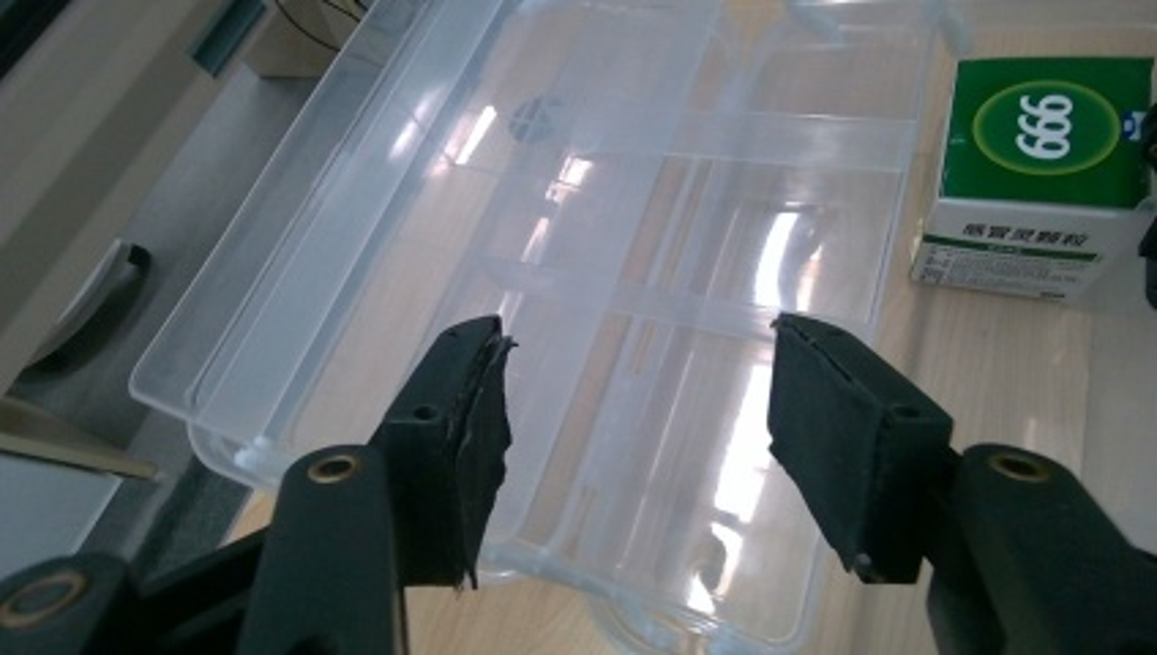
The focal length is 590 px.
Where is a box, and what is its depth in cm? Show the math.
Pixel: (1035, 222)
Edge pixels: (1031, 58), (1031, 296)
Apparent size = 296 - 58 = 238 px
True size ≈ 11.2 cm
Depth = focal length * true size / apparent size = 590 * 11.2 / 238 = 27.8 cm
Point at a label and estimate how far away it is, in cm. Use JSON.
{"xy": [1043, 146], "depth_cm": 25.5}
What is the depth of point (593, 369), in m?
0.369
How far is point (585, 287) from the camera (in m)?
0.397
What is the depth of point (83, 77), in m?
1.026
